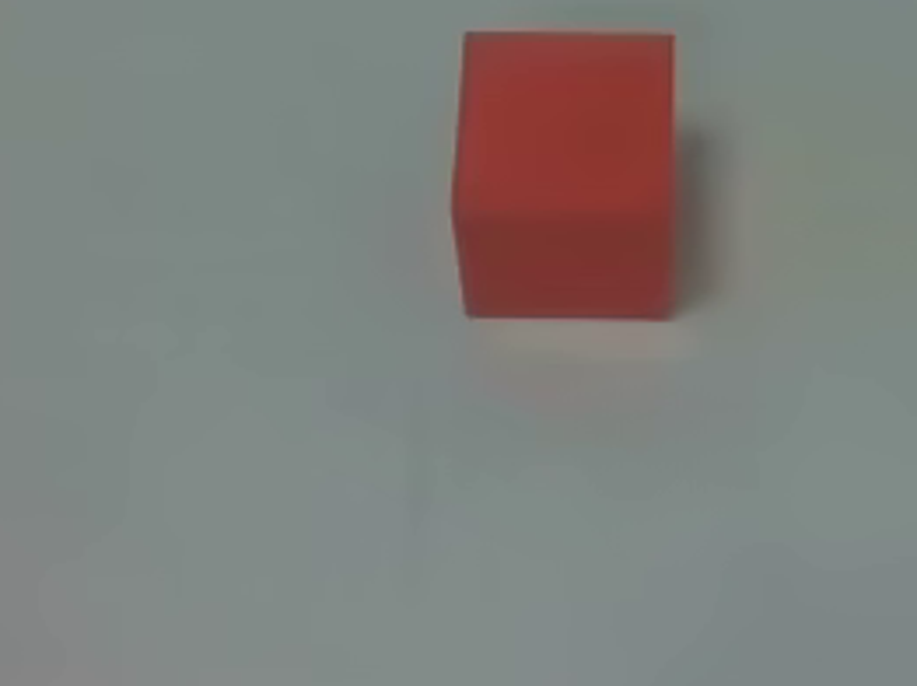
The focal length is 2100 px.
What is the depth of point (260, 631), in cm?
37.9
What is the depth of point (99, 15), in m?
0.465
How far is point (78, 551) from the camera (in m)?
0.389
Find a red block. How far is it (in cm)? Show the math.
Pixel: (561, 194)
Endpoints: (563, 36), (563, 316)
Apparent size = 316 - 36 = 280 px
Real size: about 5.5 cm
Distance = focal length * real size / apparent size = 2100 * 5.5 / 280 = 41.2 cm
